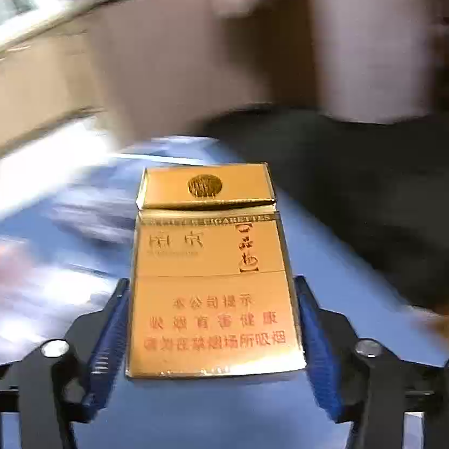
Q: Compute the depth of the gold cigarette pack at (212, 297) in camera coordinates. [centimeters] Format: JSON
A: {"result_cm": 10.3}
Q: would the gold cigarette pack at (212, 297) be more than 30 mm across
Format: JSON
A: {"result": true}
